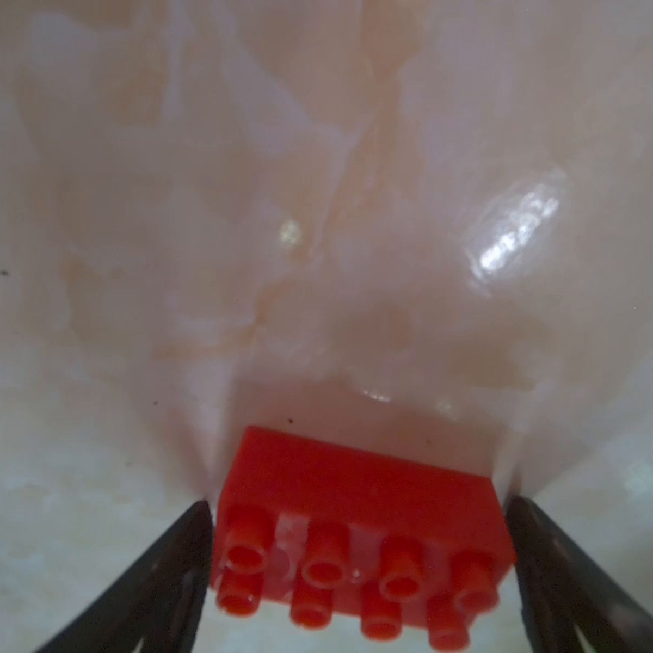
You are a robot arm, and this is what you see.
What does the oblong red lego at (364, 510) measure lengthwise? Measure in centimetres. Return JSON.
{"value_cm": 6.1}

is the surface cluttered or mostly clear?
it's mostly clear, with a lot of bare space.

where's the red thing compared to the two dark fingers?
between them

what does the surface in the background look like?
shiny, beige and marble-like

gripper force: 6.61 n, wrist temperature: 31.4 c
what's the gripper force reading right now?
6.61 n

